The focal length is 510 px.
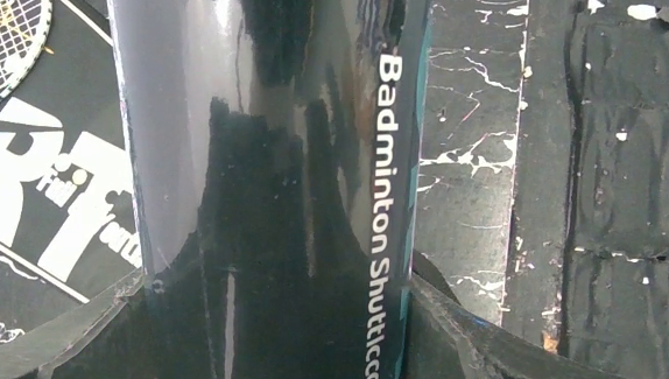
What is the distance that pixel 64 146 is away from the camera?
36.8 centimetres

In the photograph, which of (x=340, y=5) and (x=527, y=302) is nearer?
(x=340, y=5)

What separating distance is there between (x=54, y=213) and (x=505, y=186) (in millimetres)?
312

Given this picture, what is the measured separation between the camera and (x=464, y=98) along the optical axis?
352 millimetres

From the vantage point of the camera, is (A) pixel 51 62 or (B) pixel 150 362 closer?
(B) pixel 150 362

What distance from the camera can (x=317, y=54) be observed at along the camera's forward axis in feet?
0.27

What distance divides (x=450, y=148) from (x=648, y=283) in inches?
5.41

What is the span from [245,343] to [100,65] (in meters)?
0.36

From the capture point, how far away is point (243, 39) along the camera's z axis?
0.08 metres

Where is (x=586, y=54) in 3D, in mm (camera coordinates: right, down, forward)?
(167, -90, 358)

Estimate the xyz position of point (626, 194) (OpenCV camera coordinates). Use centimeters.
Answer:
(17.5, 0.3, 32.2)

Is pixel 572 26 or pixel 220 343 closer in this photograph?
pixel 220 343

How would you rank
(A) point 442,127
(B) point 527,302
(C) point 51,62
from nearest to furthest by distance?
(B) point 527,302, (A) point 442,127, (C) point 51,62

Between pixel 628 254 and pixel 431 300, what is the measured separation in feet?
0.81

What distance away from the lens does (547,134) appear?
0.34 meters

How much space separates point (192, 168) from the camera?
3.37 inches

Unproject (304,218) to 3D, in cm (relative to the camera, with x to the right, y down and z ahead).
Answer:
(-0.5, 0.5, 8.9)

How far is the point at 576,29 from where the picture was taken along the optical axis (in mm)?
366

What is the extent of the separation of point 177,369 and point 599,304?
275 millimetres

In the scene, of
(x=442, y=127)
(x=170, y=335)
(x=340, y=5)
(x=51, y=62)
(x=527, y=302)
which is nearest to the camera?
(x=340, y=5)

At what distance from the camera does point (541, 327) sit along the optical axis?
30.6 centimetres

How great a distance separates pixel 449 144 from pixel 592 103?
9.5 cm

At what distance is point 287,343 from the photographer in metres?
0.10
